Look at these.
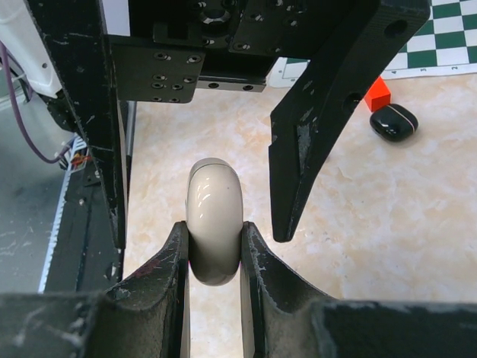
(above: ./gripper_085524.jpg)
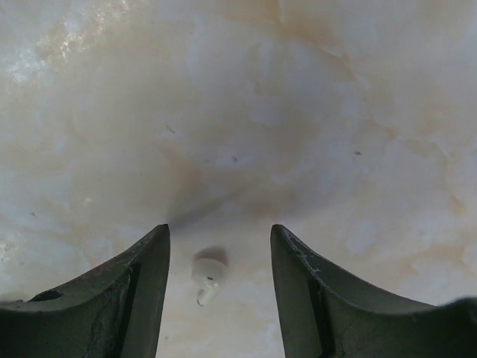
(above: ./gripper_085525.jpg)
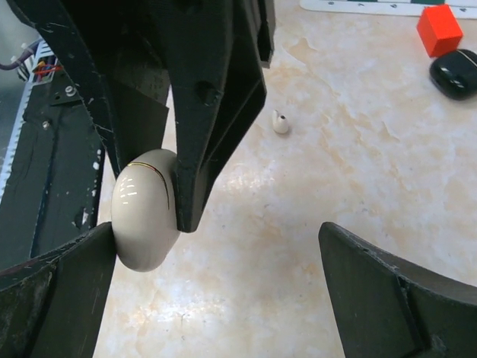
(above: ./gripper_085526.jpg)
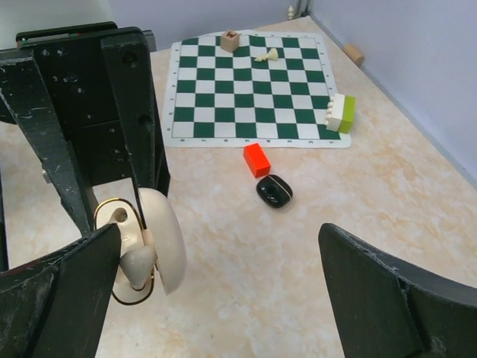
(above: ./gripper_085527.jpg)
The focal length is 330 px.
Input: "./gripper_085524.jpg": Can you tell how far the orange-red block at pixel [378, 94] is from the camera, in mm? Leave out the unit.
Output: 431
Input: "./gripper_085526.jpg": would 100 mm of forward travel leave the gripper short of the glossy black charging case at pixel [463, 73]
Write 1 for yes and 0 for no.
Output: 1
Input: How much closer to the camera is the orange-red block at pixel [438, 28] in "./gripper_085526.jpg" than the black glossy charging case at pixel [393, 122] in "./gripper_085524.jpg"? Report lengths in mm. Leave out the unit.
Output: 65
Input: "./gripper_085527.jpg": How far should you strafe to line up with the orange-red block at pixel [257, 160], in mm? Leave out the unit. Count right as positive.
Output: 49
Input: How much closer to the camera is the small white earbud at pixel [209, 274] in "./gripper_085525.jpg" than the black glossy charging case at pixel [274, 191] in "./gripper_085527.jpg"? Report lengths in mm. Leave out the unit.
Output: 329
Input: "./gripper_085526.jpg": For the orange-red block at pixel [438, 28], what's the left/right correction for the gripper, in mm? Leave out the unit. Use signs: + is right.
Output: 224
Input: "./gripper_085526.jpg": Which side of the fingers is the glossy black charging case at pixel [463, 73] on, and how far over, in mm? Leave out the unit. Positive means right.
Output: 231
